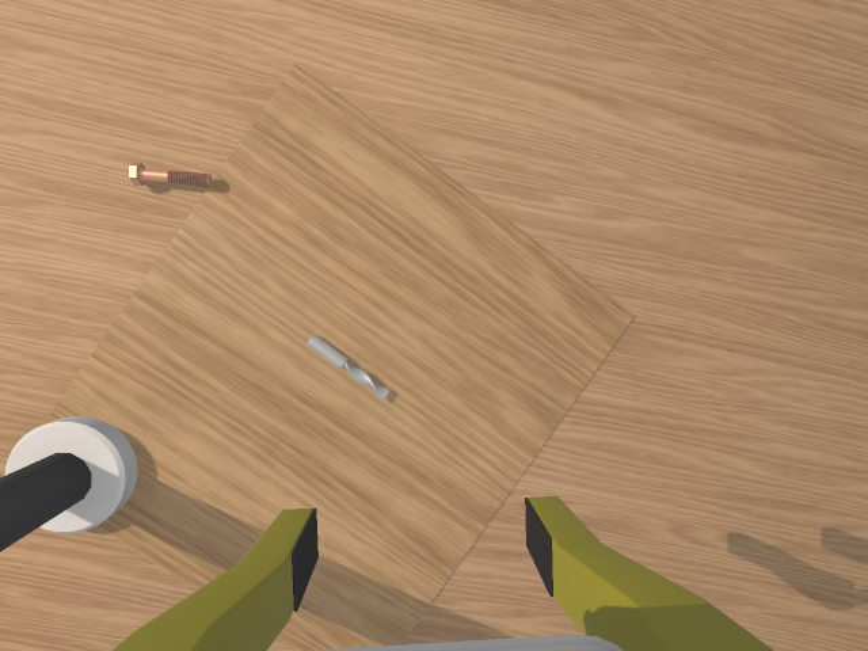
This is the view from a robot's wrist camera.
> Tell me whether the jaws would still fall short of the bolt once pushed 40 cm along their axis.
1. Yes
2. No
2
> How long is a straight line from the fingertips to the drill bit?
1. 17.6 cm
2. 12.2 cm
3. 25.3 cm
3
> Sideways move to line up with the bolt, please.
1. left: 19.6 cm
2. right: 19.6 cm
1
> How far must the end effector move forward until its tips are level with pixel <322, 474>?
1. 8.4 cm
2. 17.7 cm
3. 25.7 cm
4. 12.1 cm
3
> In the direction the gripper is pointing, how far off is pixel <676, 525>?
1. 27.0 cm
2. 15.7 cm
1
> Figure out the distance from the fingertips to pixel <214, 369>.
1. 30.3 cm
2. 14.1 cm
1
> Looking at the gripper, is pixel <322, 474> off to its left or its right?
1. left
2. right
1
> Q: Based on the wrist camera image, which vertical direction must the end effector shift to point directly at the bolt?
1. up
2. down
1
